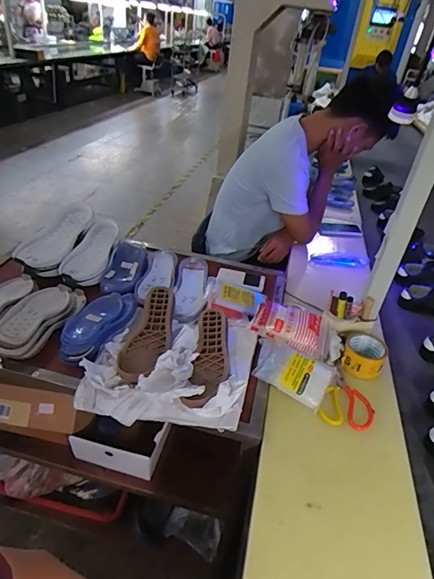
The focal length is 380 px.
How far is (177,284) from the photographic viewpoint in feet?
3.364

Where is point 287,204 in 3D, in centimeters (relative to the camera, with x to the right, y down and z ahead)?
(22.9, -27.7, 124.0)

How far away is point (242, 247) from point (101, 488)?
2.901 ft

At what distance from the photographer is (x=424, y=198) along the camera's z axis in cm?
72.8

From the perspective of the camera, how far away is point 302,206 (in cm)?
124.5

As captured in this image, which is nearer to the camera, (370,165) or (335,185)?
(335,185)

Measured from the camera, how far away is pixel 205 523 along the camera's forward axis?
1111 millimetres

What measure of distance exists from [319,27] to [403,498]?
5.294 feet

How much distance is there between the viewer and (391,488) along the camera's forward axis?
25.75 inches

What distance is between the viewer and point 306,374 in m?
0.781

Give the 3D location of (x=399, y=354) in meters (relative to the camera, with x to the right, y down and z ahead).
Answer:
(0.485, 0.173, 1.014)

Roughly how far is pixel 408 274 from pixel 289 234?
0.414 m

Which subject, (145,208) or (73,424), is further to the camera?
(145,208)

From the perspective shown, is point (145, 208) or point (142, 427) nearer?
point (142, 427)

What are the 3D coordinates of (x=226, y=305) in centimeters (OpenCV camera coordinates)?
(2.3, 3.9, 96.4)

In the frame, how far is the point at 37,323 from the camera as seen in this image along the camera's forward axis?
797 millimetres

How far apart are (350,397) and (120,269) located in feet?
2.153

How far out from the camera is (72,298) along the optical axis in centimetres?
90.5

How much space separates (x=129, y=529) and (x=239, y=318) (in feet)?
2.376

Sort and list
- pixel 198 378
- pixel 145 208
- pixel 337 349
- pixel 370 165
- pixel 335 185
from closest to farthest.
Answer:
1. pixel 198 378
2. pixel 337 349
3. pixel 335 185
4. pixel 370 165
5. pixel 145 208

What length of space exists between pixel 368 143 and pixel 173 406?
0.992 m

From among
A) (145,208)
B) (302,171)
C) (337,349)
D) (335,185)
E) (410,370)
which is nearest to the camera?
(337,349)

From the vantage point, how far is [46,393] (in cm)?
82.2
